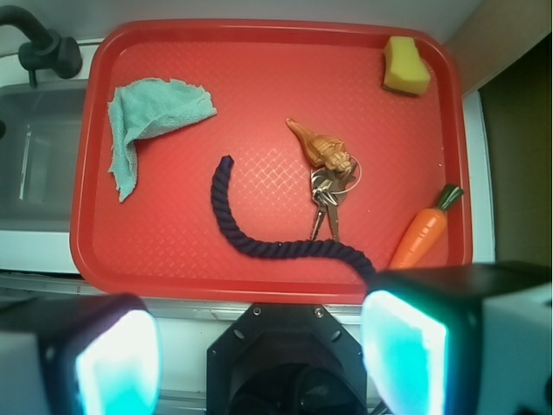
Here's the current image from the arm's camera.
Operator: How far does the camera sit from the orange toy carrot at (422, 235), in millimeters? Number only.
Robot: 280
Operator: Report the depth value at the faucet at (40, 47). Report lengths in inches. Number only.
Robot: 10.5
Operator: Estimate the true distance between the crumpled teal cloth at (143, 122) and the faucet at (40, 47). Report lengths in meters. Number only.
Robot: 0.134
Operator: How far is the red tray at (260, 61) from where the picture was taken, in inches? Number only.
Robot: 12.3
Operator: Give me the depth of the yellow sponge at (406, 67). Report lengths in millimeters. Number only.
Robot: 289
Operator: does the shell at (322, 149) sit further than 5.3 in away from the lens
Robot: Yes
